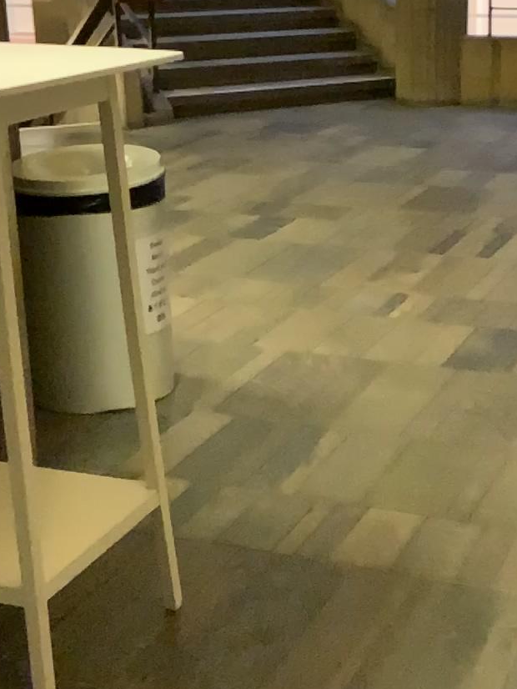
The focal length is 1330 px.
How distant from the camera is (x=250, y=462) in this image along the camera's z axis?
3615 mm

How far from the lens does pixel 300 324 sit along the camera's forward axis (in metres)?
4.72

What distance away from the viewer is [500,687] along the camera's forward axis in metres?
2.53

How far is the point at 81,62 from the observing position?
8.17 ft

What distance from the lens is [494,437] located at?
12.2 feet

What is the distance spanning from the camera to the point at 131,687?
2.62m

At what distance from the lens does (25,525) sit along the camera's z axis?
2.45 m

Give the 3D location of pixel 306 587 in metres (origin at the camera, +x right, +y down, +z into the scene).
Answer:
(0.11, 0.53, 2.96)

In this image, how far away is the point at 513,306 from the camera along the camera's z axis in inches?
191

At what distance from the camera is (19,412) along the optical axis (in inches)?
93.6
